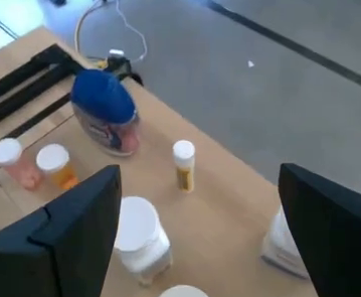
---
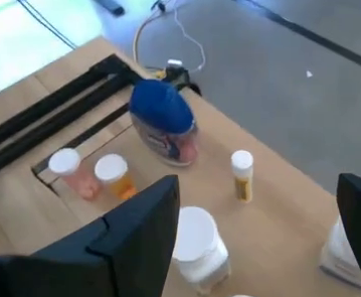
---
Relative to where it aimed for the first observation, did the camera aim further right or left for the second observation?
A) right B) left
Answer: B
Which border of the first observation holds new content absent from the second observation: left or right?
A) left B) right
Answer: B
